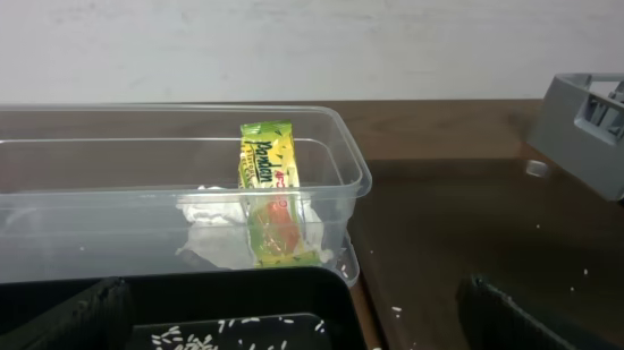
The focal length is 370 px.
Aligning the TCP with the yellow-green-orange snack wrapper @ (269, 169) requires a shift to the left.
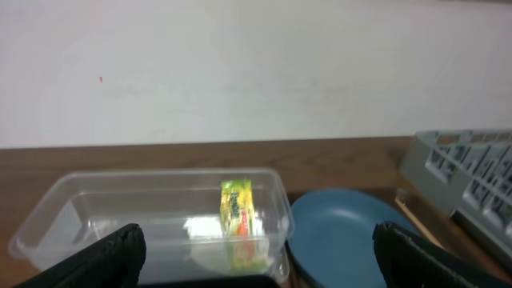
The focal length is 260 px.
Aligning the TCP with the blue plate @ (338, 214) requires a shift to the right.
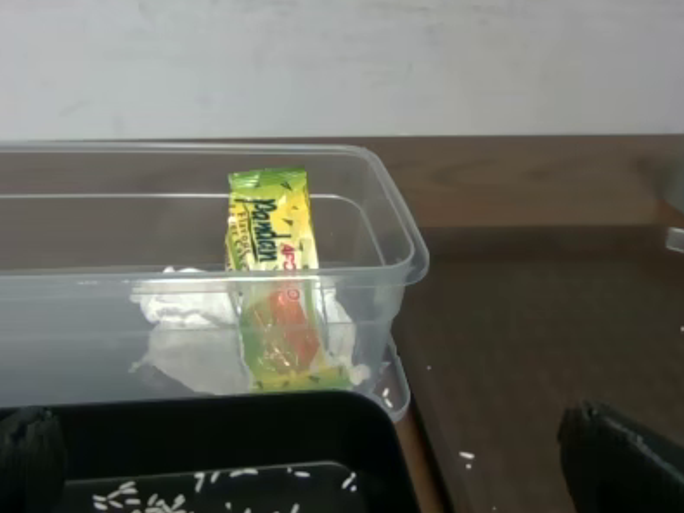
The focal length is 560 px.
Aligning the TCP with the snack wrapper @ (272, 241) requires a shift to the left.
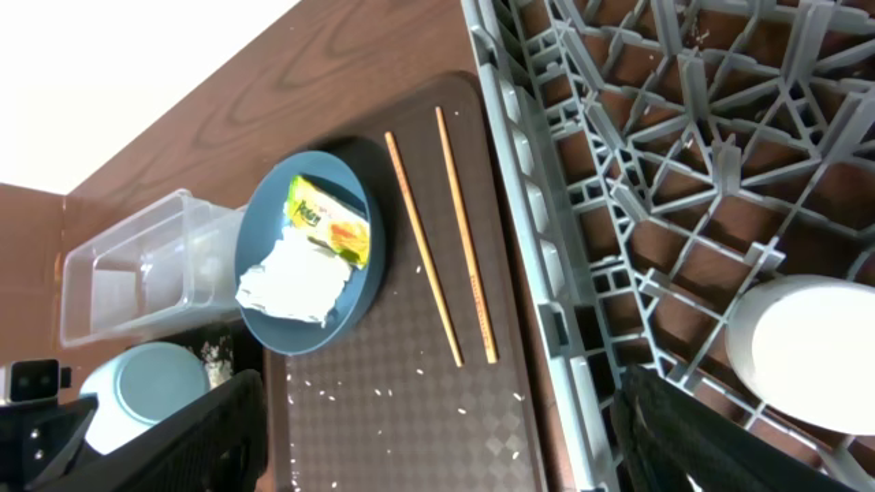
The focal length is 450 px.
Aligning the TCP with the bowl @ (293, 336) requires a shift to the left.
